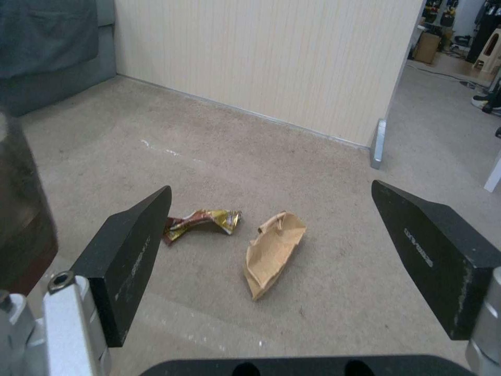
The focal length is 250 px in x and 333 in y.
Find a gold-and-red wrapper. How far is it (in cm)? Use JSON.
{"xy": [225, 218], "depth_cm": 61.9}
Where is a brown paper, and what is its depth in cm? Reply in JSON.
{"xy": [269, 252], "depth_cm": 57.2}
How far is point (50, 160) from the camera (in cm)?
73.6
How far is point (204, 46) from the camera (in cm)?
113.8
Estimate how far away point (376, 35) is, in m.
0.968
